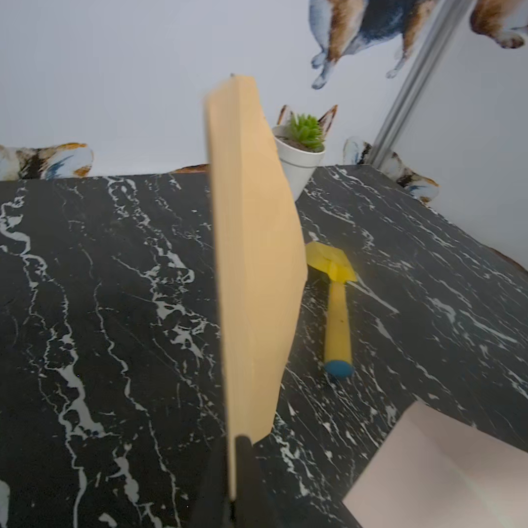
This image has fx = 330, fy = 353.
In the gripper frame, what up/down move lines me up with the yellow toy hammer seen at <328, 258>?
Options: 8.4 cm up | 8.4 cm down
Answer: 8.4 cm down
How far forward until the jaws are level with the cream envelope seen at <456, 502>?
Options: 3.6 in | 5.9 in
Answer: 3.6 in
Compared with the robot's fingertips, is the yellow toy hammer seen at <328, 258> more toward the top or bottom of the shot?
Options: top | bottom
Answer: top
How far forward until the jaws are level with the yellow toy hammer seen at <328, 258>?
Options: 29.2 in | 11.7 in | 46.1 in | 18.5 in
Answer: 11.7 in
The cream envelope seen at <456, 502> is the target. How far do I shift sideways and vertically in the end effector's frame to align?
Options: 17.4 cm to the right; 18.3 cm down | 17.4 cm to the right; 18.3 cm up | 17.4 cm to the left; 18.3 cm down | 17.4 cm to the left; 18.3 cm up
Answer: 17.4 cm to the right; 18.3 cm down
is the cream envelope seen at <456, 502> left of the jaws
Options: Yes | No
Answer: No
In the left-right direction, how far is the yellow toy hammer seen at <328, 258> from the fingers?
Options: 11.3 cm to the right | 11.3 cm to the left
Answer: 11.3 cm to the right
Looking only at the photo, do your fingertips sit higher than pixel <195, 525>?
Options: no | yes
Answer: yes
